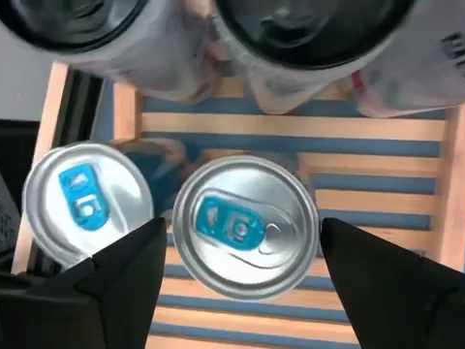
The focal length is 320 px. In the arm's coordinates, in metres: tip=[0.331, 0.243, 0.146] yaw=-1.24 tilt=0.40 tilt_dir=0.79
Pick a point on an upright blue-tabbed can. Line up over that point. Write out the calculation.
Upright blue-tabbed can: at (243, 228)
Going straight down, the gripper lands at: (245, 230)
Gap right in the picture ≈ -0.001 m
Gap up in the picture ≈ 0.000 m
Picture right, in the arm's axes = (cos(yaw), sin(yaw)) = (cos(-1.24), sin(-1.24)) = (0.325, -0.946)
Picture up, in the arm's axes = (-sin(yaw), cos(yaw)) = (0.946, 0.325)
Move = gap right × picture right + gap up × picture up = -0.001 × (0.325, -0.946) + 0.000 × (0.946, 0.325) = (0.000, 0.001) m
Goal = tip + move = (0.331, 0.243) + (0.000, 0.001) = (0.331, 0.244) m
Distance to move = √(0.000² + 0.001²) = 0.001 m
Lined up before moving (within 0.02 m)? 0.001 < 0.02, so yes
